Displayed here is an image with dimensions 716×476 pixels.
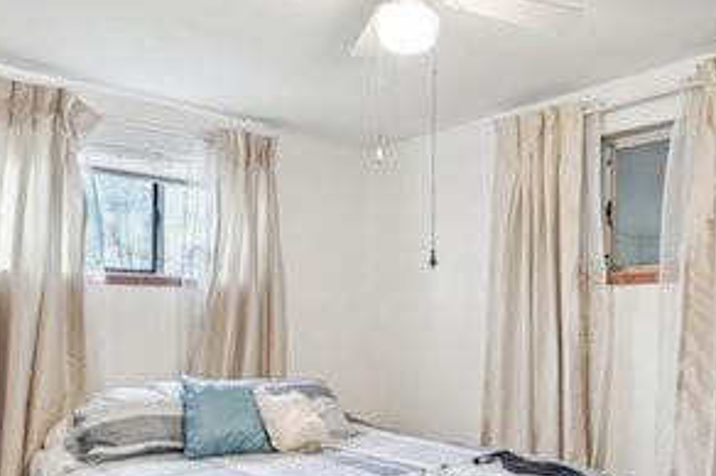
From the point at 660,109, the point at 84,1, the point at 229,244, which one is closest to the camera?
the point at 84,1

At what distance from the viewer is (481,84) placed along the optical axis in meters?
3.46

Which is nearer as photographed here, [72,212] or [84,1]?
[84,1]

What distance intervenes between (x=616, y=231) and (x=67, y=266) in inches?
103

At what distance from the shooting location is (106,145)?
365cm

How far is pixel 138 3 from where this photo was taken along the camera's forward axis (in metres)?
2.64

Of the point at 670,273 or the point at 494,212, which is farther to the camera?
the point at 494,212

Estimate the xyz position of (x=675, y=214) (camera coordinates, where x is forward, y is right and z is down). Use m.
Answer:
(2.98, 1.40, -0.09)

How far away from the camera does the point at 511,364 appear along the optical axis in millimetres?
3507

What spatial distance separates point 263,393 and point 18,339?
109 centimetres

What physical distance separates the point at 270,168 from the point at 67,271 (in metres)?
1.27

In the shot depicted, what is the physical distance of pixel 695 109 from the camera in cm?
296

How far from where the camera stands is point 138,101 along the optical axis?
3.76m

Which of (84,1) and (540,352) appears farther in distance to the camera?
(540,352)

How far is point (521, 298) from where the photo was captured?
3469 millimetres

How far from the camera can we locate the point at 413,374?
167 inches

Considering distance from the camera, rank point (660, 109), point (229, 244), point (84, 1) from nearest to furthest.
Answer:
point (84, 1) < point (660, 109) < point (229, 244)

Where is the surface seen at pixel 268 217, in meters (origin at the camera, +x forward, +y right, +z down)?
(4.01, -0.50, -0.10)

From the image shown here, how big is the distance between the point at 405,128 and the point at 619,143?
1338mm

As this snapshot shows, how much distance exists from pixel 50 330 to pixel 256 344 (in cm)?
108

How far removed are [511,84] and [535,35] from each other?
0.60 m

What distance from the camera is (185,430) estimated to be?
9.97 ft

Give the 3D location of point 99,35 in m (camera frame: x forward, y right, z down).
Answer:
(2.95, -1.03, -0.80)
